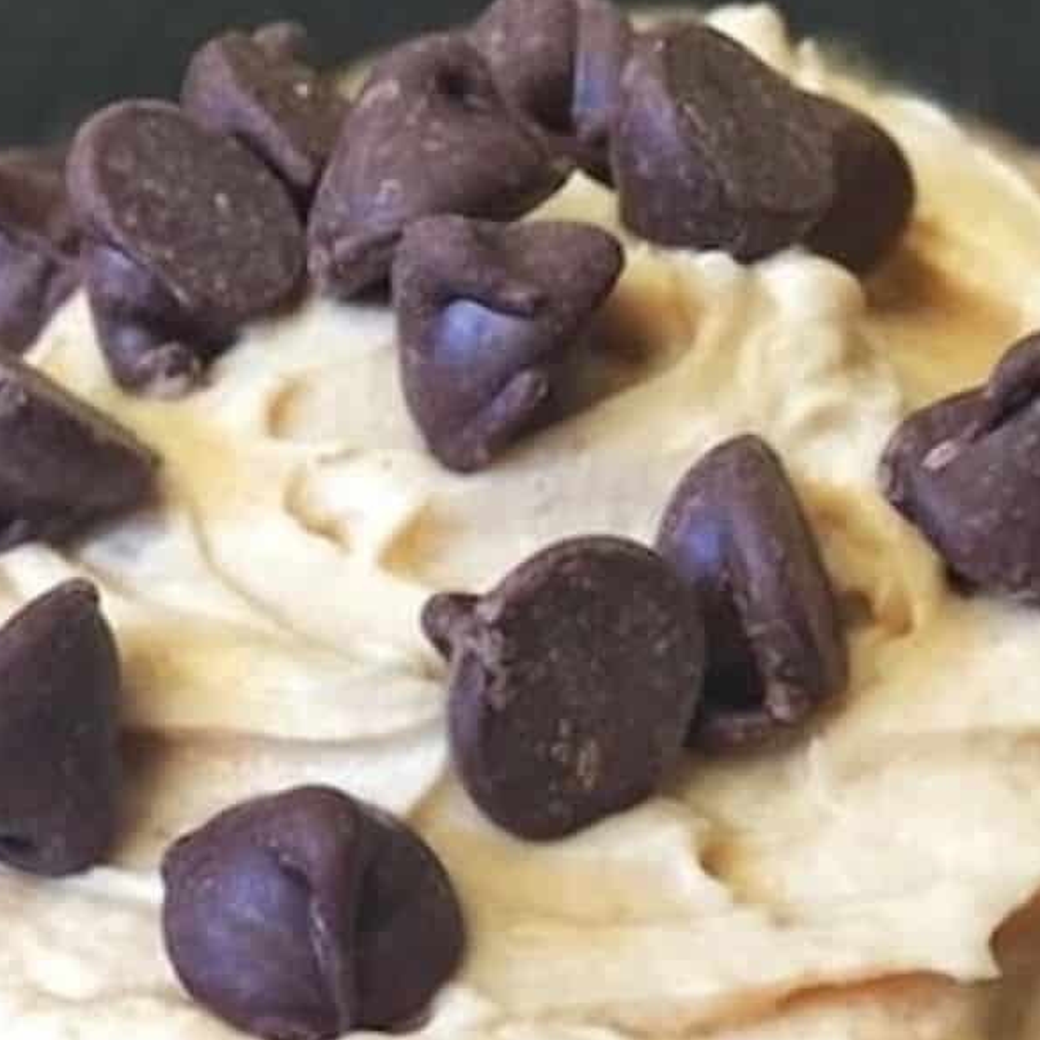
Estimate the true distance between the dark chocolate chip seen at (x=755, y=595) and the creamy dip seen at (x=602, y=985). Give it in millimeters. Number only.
16
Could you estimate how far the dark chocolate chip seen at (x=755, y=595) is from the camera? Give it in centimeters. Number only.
19.7
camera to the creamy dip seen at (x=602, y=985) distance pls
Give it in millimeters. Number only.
193
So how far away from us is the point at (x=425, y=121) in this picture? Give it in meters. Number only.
0.208
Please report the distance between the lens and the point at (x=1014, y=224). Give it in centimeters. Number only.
23.0
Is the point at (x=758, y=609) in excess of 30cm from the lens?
no
